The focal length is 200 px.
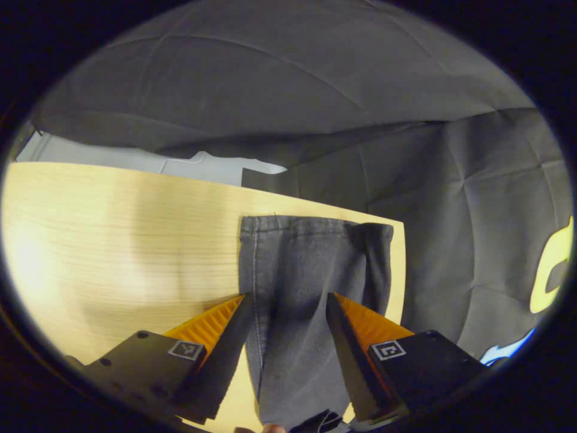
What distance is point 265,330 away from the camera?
0.427 feet

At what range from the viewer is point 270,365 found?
0.384 feet

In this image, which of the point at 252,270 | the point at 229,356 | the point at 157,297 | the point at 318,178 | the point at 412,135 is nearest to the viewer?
the point at 229,356

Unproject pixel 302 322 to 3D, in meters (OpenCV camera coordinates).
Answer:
(0.011, 0.095, 0.131)

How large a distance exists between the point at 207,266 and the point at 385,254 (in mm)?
159

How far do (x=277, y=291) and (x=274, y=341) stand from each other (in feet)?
0.163

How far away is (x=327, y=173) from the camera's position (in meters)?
0.994

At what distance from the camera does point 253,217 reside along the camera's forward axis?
5.71 inches

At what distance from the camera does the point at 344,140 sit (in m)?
0.838

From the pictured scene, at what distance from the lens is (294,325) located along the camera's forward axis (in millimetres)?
128

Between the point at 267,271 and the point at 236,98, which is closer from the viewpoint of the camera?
the point at 267,271

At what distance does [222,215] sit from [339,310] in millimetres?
116

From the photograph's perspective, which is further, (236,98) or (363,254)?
(236,98)

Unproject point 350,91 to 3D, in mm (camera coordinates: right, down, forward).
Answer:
(207, -478, 495)

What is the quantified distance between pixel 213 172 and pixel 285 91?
0.738 m

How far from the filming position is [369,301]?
0.178 m

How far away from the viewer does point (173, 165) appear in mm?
910

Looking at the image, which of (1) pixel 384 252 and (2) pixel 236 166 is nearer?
(1) pixel 384 252

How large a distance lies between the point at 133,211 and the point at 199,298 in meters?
0.083

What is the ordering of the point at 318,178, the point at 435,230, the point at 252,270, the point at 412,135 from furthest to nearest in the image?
the point at 318,178
the point at 412,135
the point at 435,230
the point at 252,270

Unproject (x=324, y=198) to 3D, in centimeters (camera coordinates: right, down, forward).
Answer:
(18.5, -10.5, 98.0)

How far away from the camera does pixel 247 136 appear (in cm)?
76.3

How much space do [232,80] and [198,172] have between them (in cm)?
70.1
